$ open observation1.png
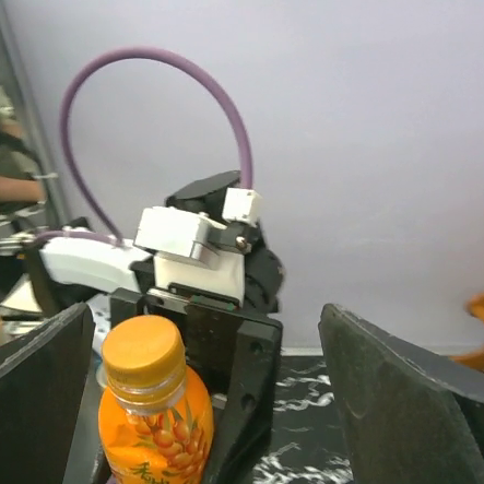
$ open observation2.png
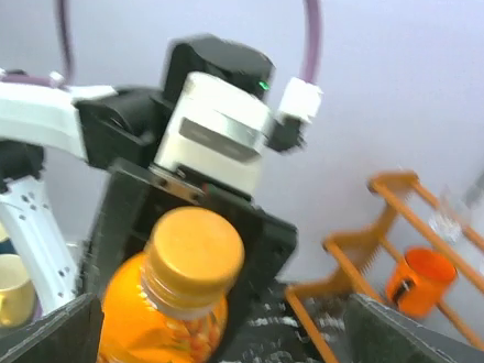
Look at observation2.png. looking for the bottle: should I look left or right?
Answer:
left
